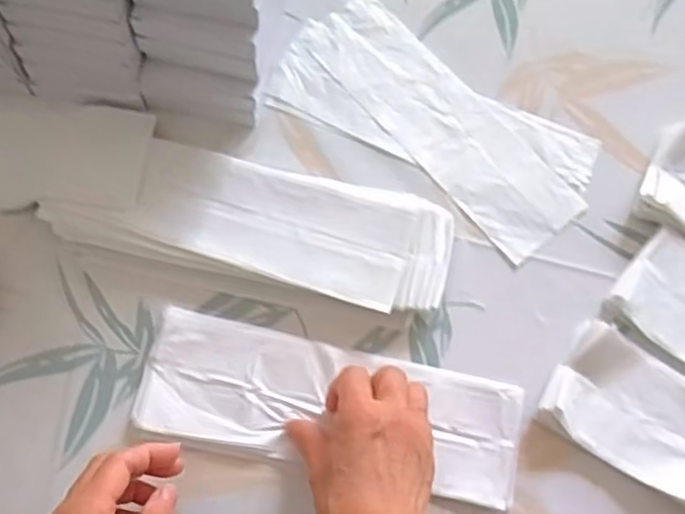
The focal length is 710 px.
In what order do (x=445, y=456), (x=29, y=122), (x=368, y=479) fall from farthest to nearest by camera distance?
1. (x=29, y=122)
2. (x=445, y=456)
3. (x=368, y=479)

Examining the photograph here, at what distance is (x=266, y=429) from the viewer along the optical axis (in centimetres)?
46.6

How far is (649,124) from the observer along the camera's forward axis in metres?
0.551

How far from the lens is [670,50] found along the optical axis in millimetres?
580

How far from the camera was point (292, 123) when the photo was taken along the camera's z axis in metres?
0.547

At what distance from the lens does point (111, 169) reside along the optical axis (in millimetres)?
512

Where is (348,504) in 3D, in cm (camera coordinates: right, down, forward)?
(0.3, 13.5, 37.8)

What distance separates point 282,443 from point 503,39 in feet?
1.171

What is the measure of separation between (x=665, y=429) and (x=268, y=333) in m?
0.273

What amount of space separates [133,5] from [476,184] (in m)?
0.265

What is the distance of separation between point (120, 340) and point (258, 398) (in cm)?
10.4

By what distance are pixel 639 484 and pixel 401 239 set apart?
0.226m

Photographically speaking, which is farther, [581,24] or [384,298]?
[581,24]

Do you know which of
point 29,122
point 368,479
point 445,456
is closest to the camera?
point 368,479

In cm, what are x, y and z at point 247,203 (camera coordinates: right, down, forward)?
(-6.7, -3.7, 50.8)

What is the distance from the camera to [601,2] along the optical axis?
59.3 cm

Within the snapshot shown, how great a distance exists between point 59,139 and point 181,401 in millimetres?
215

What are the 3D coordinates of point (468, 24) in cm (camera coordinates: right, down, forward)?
(10.0, -18.3, 58.7)

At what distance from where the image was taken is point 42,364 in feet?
1.568

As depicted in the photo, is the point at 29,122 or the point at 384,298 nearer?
the point at 384,298

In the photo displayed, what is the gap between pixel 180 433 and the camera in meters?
0.462

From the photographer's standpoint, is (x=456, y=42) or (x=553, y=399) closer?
(x=553, y=399)

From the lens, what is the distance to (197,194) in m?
0.506
